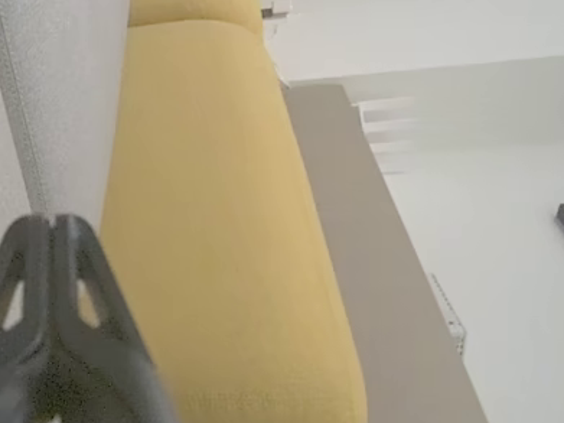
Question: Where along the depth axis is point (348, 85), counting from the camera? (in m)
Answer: 2.15 meters.

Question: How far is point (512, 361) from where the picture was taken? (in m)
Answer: 1.69 meters.

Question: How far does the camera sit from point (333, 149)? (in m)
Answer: 1.85 meters.

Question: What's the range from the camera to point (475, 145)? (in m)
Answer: 2.33 meters.

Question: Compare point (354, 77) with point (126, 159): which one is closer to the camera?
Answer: Point (126, 159).

